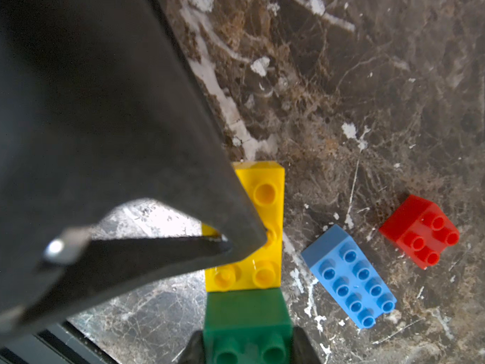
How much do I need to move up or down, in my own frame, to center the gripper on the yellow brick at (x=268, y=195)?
up by 0.053 meters

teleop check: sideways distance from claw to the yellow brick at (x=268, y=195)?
right by 0.006 meters

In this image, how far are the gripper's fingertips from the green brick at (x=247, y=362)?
0.010 meters

